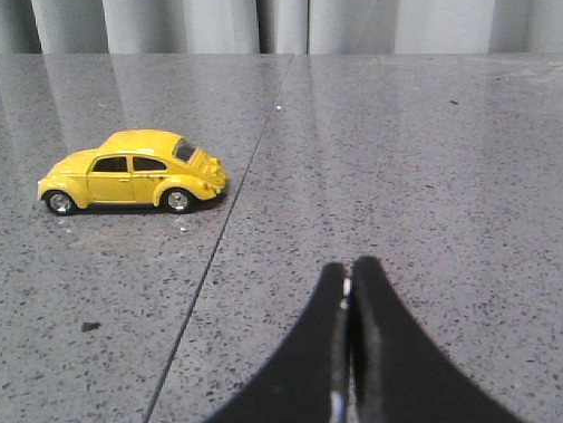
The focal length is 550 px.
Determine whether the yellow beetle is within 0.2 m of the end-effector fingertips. No.
